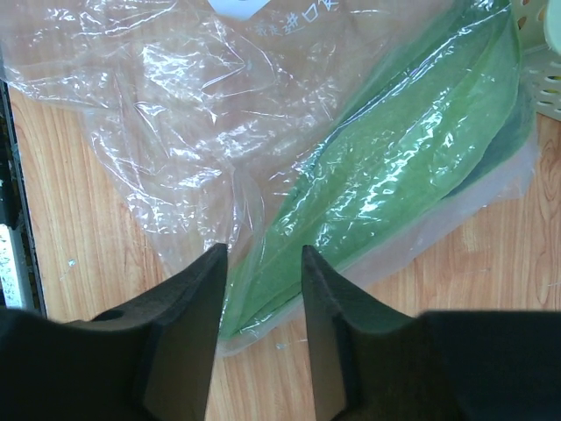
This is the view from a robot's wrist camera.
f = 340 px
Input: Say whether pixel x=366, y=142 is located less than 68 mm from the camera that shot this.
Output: No.
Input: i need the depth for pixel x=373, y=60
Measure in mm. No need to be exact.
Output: About 221 mm.
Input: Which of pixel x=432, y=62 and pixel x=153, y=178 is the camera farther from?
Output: Pixel x=153, y=178.
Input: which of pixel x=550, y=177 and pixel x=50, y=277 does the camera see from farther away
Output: Pixel x=550, y=177.
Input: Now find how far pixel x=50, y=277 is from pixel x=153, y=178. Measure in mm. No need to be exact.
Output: About 89 mm.
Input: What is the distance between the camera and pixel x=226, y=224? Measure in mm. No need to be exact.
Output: About 222 mm.
